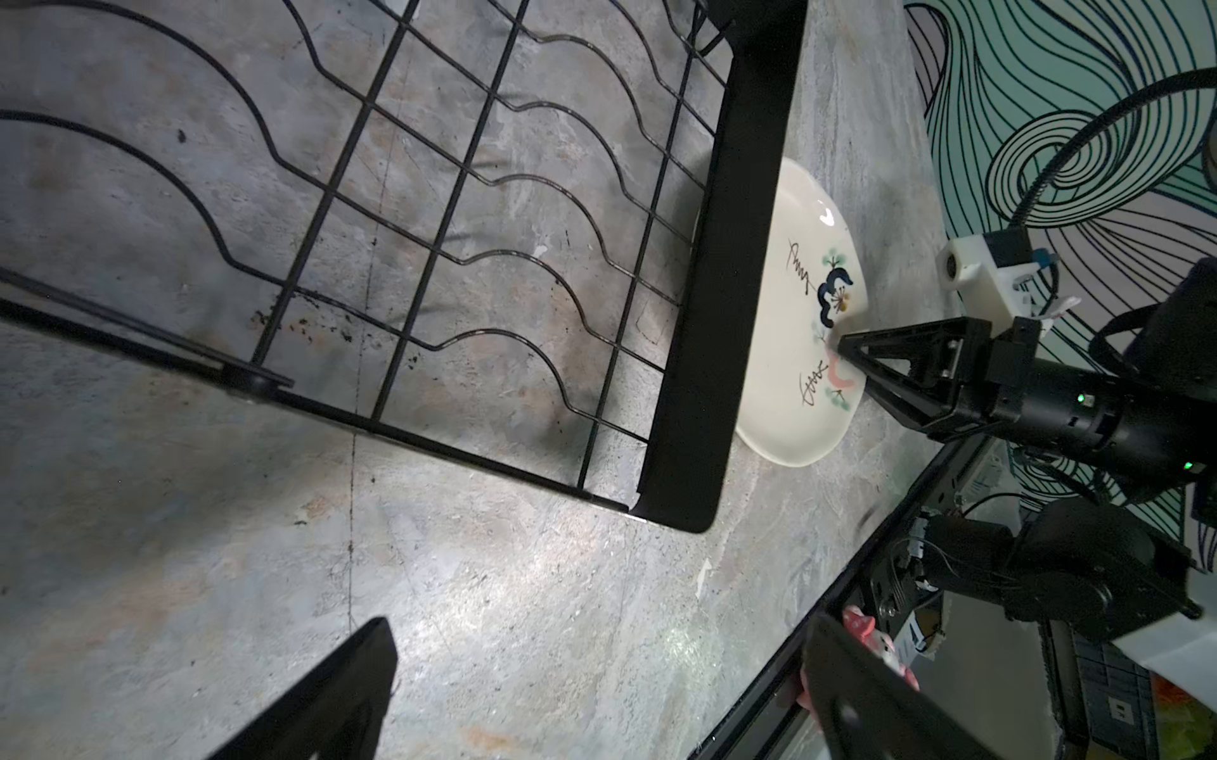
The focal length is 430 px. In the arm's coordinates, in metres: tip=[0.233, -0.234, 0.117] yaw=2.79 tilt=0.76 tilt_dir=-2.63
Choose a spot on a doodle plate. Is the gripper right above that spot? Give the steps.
Doodle plate: pixel (800, 397)
Where the gripper would land: (462, 534)
Gap right in the image ≈ 0.246 m
Gap up in the image ≈ 0.065 m
Image right, in the arm's axes = (cos(yaw), sin(yaw)) = (cos(2.79), sin(2.79)) = (-0.939, 0.344)
Image up, in the arm's axes = (-sin(yaw), cos(yaw)) = (-0.344, -0.939)
Move = gap right × image right + gap up × image up = 0.246 × (-0.939, 0.344) + 0.065 × (-0.344, -0.939) = (-0.253, 0.024) m
Goal = tip + move = (0.233, -0.234) + (-0.253, 0.024) = (-0.020, -0.210) m
Length of the move = √((-0.253)² + 0.024²) = 0.254 m
Lined up (within 0.02 m)? 0.254 ≥ 0.02, so no
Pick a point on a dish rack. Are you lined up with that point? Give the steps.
Dish rack: pixel (733, 180)
Where the gripper would land: (462, 534)
Gap right in the image ≈ 0.124 m
Gap up in the image ≈ 0.165 m
Image right, in the arm's axes = (cos(yaw), sin(yaw)) = (cos(2.79), sin(2.79)) = (-0.939, 0.344)
Image up, in the arm's axes = (-sin(yaw), cos(yaw)) = (-0.344, -0.939)
Move = gap right × image right + gap up × image up = 0.124 × (-0.939, 0.344) + 0.165 × (-0.344, -0.939) = (-0.173, -0.112) m
Goal = tip + move = (0.233, -0.234) + (-0.173, -0.112) = (0.060, -0.346) m
Length of the move = √((-0.173)² + (-0.112)²) = 0.206 m
Lined up (within 0.02 m)? 0.206 ≥ 0.02, so no
